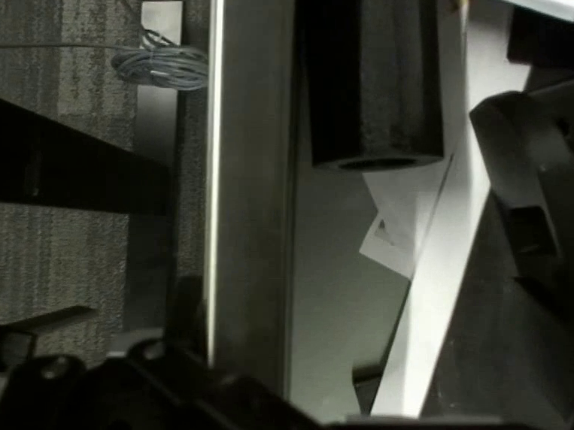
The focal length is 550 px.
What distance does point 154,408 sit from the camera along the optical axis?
0.353 feet

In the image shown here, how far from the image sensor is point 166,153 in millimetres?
863

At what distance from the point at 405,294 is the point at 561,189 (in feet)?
0.201

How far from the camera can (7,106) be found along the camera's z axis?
0.423 meters

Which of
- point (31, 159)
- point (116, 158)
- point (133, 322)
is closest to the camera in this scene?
point (31, 159)

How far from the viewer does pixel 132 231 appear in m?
0.877

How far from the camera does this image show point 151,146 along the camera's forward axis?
2.836 feet

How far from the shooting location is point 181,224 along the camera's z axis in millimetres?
914

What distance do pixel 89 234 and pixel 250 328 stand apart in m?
0.886

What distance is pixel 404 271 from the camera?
18.4 centimetres

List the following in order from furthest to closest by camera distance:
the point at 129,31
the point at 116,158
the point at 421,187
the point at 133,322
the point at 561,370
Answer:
the point at 129,31 > the point at 133,322 > the point at 116,158 > the point at 421,187 > the point at 561,370

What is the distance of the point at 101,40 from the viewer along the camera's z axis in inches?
37.15

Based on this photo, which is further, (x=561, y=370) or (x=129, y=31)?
(x=129, y=31)

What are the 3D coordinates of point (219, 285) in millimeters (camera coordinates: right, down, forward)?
(-15, 16, 121)

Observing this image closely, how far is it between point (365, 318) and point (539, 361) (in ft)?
0.178

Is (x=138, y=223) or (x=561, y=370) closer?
(x=561, y=370)

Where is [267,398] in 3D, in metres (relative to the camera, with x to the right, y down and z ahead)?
(-0.003, 0.031, 0.092)

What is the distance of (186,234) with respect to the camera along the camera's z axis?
2.996 feet

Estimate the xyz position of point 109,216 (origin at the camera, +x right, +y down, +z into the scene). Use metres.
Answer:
(-0.308, 0.002, 0.939)

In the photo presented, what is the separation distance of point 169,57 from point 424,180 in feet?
1.512

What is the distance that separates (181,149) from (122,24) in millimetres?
247

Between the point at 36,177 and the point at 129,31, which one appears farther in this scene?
the point at 129,31
